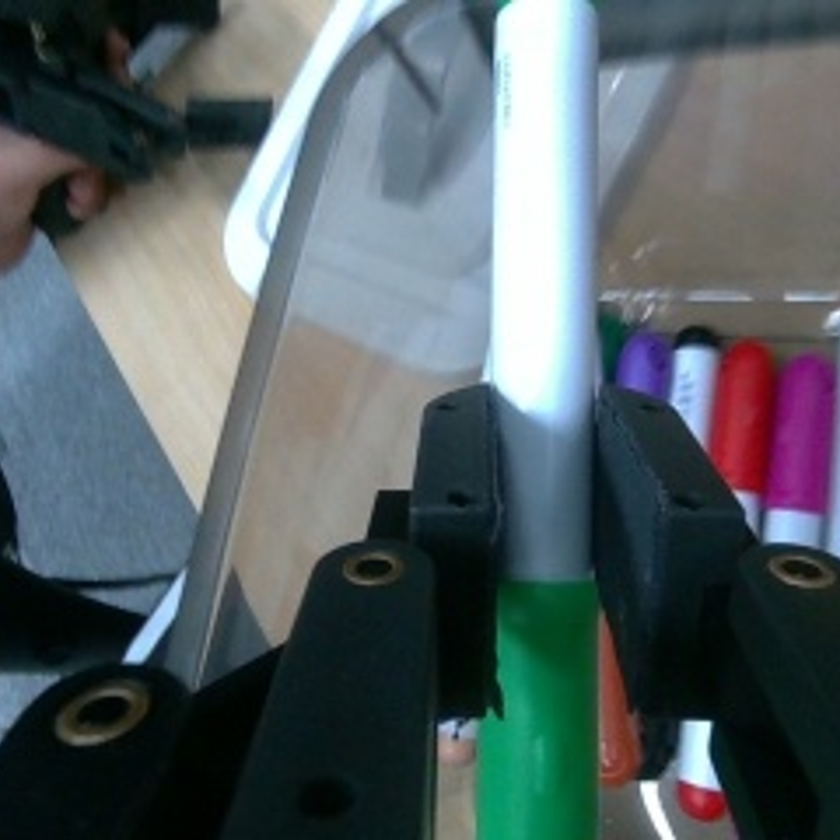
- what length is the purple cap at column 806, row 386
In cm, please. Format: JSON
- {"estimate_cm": 5}
